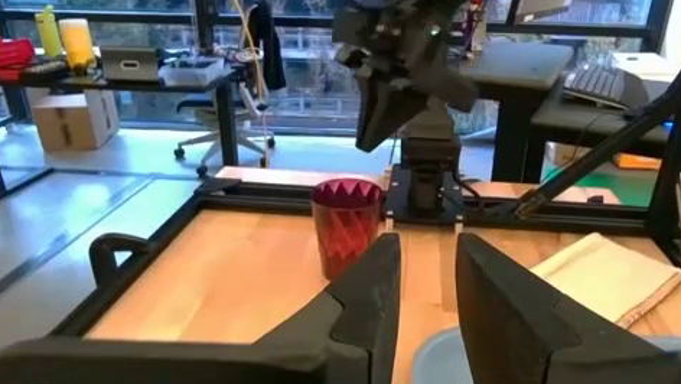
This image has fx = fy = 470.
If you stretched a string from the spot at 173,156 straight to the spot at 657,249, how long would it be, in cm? 298.4cm
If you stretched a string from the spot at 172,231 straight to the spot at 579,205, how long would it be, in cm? 63.6cm
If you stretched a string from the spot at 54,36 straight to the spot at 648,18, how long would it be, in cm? 368.5cm
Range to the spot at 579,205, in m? 0.735m
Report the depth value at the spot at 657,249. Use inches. 25.7in
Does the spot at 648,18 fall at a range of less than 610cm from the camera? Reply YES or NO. YES
